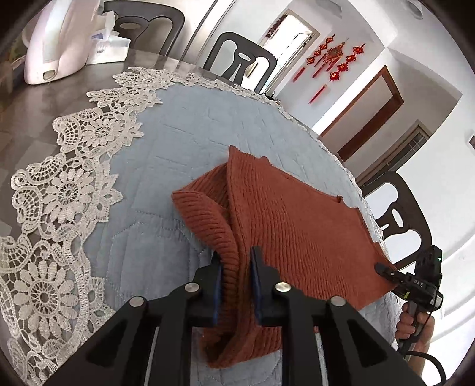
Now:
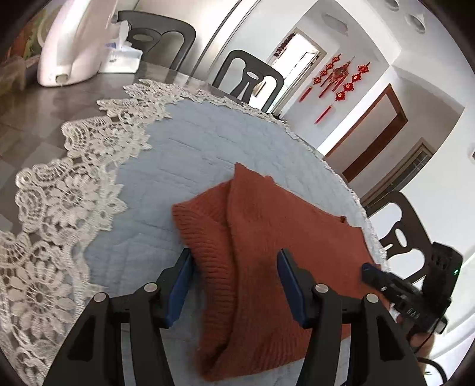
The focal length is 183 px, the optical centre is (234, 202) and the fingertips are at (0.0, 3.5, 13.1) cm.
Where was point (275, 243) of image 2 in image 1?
[272, 225]
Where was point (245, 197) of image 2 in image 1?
[242, 179]
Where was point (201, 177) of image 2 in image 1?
[195, 161]
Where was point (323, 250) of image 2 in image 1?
[320, 231]
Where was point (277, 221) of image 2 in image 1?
[273, 203]
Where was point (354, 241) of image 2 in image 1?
[351, 221]
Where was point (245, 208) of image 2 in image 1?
[243, 190]
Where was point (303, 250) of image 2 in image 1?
[300, 231]
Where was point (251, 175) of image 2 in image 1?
[245, 158]
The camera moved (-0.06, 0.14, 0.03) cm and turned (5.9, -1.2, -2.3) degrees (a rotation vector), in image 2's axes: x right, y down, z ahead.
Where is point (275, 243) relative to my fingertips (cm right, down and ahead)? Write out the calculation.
Same point in image 1: (272, 225)
Lens distortion: small
Corrected for the turn = (272, 225) rotated by (-5.9, 1.2, 2.3) degrees = (275, 246)
Shift in y = 246 - 243 = 3 px, too small to triangulate
Depth ≈ 15.2 cm
Right of the camera = (x - centre x) * depth / focal length = (275 - 234) * 15.2 / 183 = 3.4 cm
Down from the camera = (y - centre y) * depth / focal length = (243 - 202) * 15.2 / 183 = 3.4 cm
From the fingertips = (right, down, depth) - fingertips = (3.4, 3.4, 15.2) - (0.0, 3.5, 13.1) = (3.4, -0.1, 2.1) cm
Between the fingers? no
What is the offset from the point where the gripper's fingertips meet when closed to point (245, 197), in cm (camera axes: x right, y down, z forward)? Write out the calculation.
Same point in image 1: (242, 179)
Lens distortion: small
Corrected for the turn = (242, 179) rotated by (-5.9, 1.2, 2.3) degrees = (246, 198)
Shift in x = 246 - 245 = 1 px, too small to triangulate
Depth ≈ 17.0 cm
Right of the camera = (x - centre x) * depth / focal length = (245 - 234) * 17.0 / 183 = 1.0 cm
Down from the camera = (y - centre y) * depth / focal length = (197 - 202) * 17.0 / 183 = -0.5 cm
From the fingertips = (right, down, depth) - fingertips = (1.0, -0.5, 17.0) - (0.0, 3.5, 13.1) = (1.0, -4.0, 3.9) cm
Between the fingers? no
